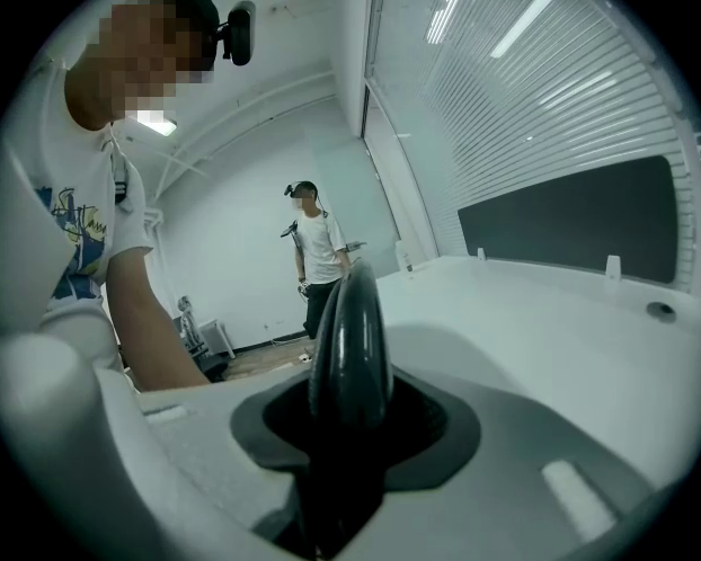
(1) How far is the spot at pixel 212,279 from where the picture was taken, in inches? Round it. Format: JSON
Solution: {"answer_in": 96}
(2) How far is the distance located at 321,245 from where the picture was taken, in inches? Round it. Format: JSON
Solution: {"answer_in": 58}
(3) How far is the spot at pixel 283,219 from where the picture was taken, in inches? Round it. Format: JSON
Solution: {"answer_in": 89}
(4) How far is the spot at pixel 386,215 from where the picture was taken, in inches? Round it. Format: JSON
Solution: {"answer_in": 78}
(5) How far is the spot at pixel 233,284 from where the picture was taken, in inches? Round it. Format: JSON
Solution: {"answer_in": 96}
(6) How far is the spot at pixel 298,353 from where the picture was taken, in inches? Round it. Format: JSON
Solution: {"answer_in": 82}
